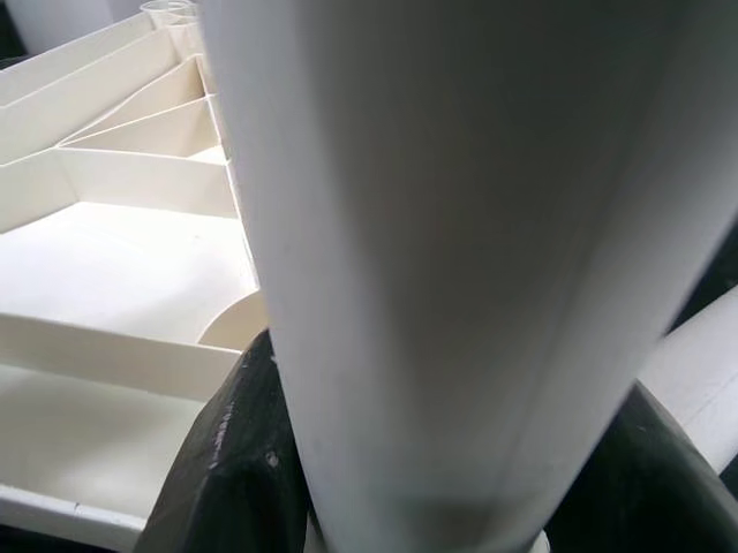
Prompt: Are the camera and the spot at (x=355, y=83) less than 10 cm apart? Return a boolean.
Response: True

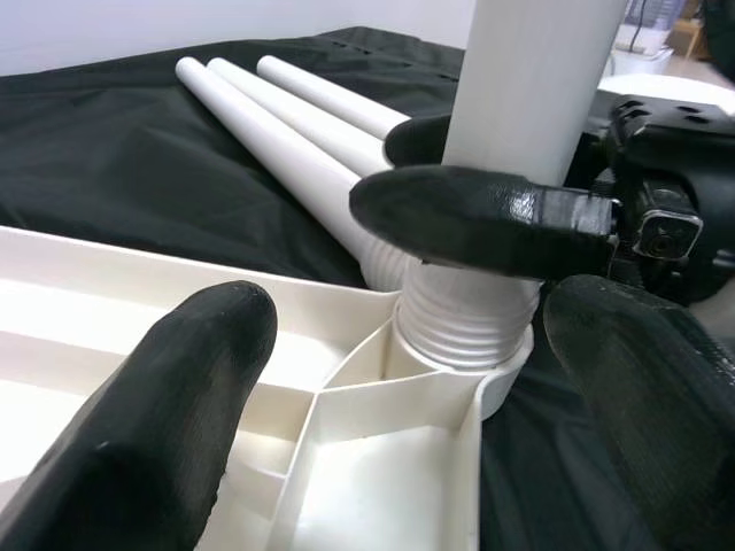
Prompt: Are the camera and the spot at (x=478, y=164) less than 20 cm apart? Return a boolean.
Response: True

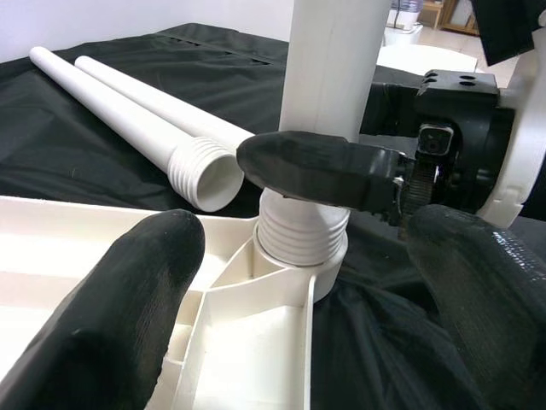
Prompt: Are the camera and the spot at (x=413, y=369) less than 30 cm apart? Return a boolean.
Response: True

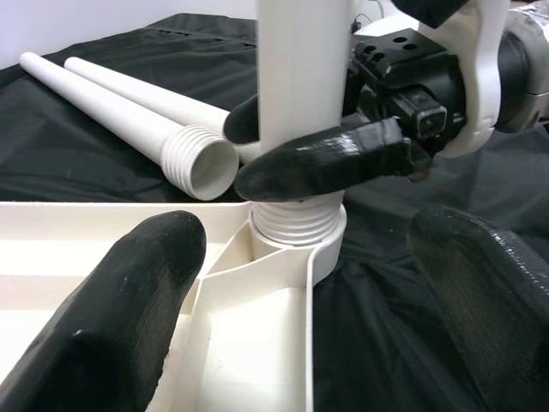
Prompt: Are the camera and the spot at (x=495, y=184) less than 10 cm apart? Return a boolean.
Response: False

